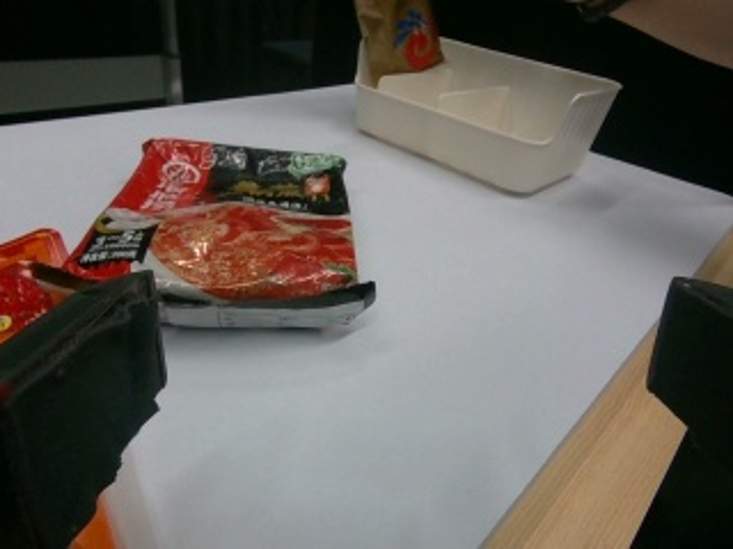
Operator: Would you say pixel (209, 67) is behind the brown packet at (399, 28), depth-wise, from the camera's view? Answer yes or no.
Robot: Yes
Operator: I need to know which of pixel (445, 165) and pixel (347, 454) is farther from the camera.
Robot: pixel (445, 165)
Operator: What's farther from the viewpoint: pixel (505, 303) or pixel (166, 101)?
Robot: pixel (166, 101)
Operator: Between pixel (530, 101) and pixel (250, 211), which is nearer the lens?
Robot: pixel (250, 211)
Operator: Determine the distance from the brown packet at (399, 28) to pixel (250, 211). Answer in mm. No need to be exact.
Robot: 326
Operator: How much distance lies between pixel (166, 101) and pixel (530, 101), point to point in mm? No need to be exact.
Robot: 1680
